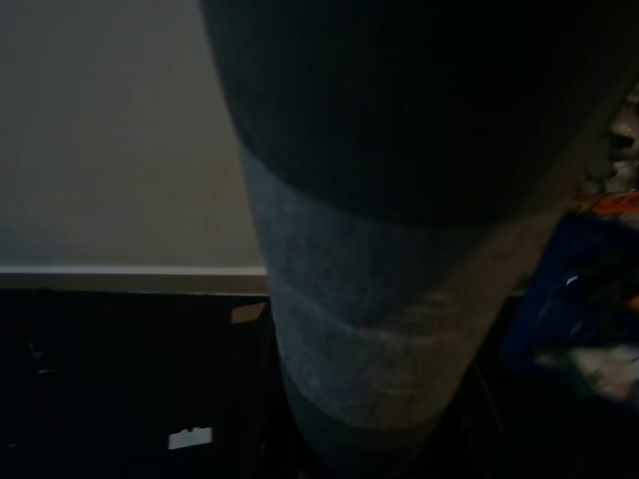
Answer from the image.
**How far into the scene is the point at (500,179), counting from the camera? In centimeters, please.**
3.6 cm.

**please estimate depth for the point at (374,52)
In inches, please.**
1.3 in.

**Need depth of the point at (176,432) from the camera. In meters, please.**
0.715 m.

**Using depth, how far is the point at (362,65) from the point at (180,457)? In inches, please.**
31.8 in.

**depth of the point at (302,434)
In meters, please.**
0.063 m.

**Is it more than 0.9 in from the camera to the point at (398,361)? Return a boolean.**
True

